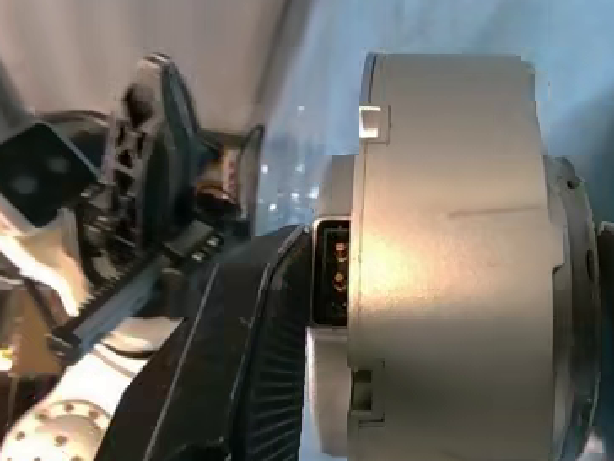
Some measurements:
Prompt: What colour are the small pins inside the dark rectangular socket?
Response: The pins are gold.

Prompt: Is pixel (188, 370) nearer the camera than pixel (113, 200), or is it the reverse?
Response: Pixel (188, 370).

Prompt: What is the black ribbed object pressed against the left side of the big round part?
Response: A gripper finger

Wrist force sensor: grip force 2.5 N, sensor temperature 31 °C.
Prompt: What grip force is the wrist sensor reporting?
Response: The wrist sensor reports a grip force of 2.5 N.

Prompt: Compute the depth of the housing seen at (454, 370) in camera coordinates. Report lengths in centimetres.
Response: 8.2 cm.

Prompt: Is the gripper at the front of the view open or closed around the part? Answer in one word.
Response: Closed

